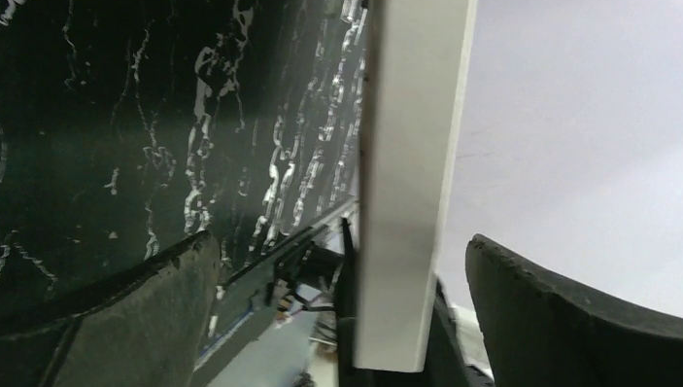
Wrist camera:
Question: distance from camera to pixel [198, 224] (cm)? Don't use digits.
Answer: Thirty-four centimetres

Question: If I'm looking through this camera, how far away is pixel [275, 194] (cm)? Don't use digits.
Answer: Forty-seven centimetres

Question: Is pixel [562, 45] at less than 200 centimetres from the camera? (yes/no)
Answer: Yes

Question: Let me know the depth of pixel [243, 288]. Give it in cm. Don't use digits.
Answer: Forty-seven centimetres

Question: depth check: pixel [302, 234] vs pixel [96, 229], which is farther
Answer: Pixel [302, 234]

